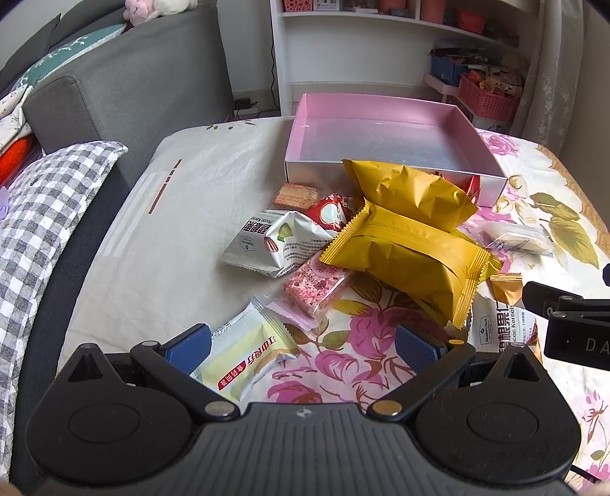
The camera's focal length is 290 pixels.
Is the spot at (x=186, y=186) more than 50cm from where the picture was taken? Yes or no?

no

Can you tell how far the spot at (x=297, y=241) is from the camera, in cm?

23.8cm

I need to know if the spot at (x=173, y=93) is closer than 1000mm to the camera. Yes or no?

yes

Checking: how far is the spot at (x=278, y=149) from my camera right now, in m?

0.369m

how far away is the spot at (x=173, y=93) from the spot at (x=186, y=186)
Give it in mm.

434mm

